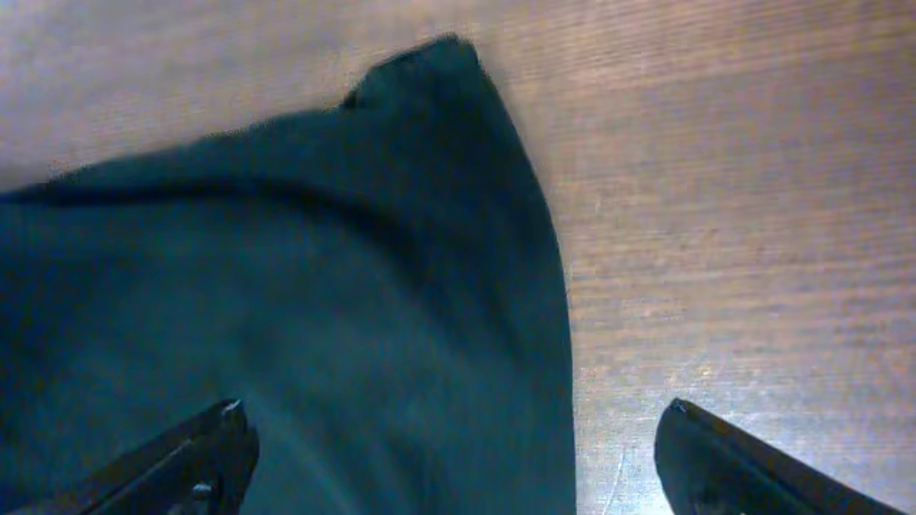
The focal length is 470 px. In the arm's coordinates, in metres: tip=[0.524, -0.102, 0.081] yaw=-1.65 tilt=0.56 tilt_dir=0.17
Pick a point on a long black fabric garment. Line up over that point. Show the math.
Long black fabric garment: at (301, 265)
Spot straight below the gripper: (488, 372)
Gap right in the image ~ -0.079 m
Gap up in the image ~ 0.042 m
Image right, in the arm's axes = (cos(yaw), sin(yaw)) = (cos(-1.65), sin(-1.65)) = (-0.079, -0.997)
Image up, in the arm's axes = (-sin(yaw), cos(yaw)) = (0.997, -0.079)
Move = gap right * image right + gap up * image up = -0.079 * (-0.079, -0.997) + 0.042 * (0.997, -0.079) = (0.048, 0.075) m
Goal = tip + move = (0.524, -0.102) + (0.048, 0.075) = (0.572, -0.027) m
Distance to move = sqrt(0.048**2 + 0.075**2) = 0.089 m
Lined up before the move (within 0.02 m)? 0.089 >= 0.02, so no
